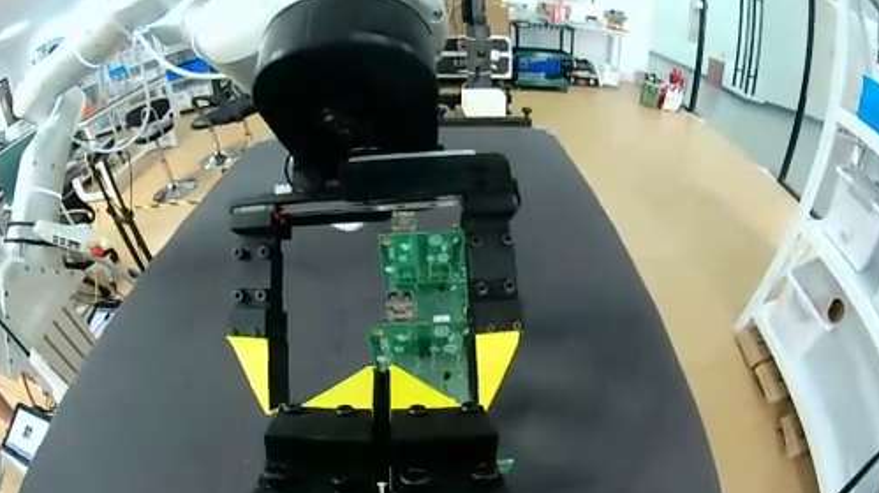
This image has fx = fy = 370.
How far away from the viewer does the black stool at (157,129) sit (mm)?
2114 millimetres
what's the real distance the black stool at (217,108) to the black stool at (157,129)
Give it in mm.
461 millimetres
